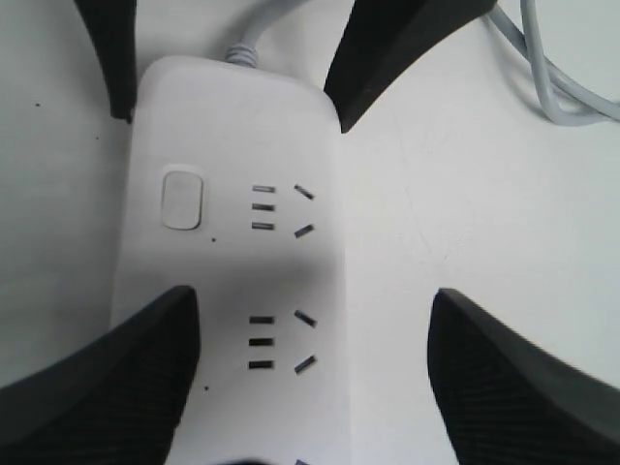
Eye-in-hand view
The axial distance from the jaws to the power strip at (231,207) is 40 millimetres.
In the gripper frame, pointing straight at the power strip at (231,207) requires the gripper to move up.
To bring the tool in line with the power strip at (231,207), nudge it left.
